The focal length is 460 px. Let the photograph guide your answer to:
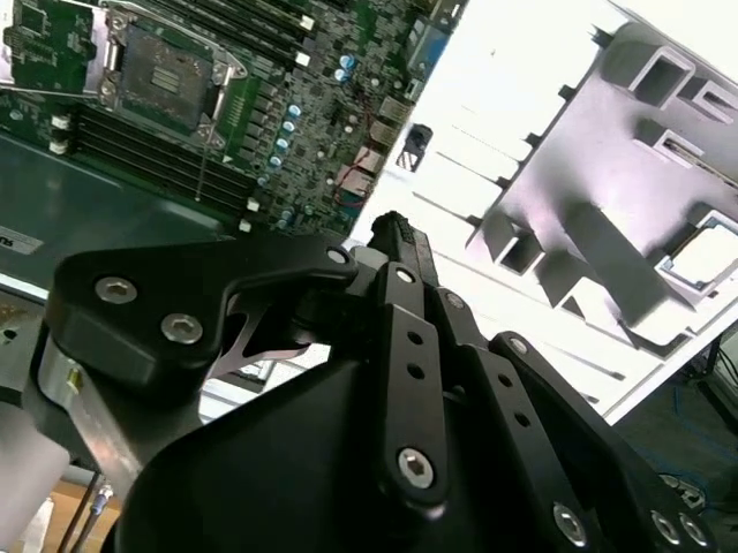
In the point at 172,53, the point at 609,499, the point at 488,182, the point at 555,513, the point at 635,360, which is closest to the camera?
the point at 555,513

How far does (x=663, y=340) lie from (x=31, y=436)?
0.48 metres

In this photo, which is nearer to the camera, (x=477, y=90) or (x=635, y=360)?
(x=477, y=90)

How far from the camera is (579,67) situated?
0.32 meters

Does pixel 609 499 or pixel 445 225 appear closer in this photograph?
pixel 609 499

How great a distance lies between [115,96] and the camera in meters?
0.33

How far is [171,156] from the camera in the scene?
1.148 feet

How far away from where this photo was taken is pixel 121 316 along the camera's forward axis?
0.07 metres

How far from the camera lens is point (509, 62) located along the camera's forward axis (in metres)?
0.33

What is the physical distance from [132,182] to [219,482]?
362mm

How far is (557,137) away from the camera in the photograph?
34.6cm

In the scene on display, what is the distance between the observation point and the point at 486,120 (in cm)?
34.7

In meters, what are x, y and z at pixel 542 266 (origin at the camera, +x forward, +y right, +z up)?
(0.405, 0.155, 0.006)

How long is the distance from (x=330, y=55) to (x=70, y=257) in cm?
27.4

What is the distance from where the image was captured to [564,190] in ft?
1.20

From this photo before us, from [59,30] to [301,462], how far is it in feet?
1.22

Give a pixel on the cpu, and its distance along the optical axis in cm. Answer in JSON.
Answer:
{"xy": [706, 256], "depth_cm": 37.4}

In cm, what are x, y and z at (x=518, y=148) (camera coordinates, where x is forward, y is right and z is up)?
(35.7, 11.8, 9.8)
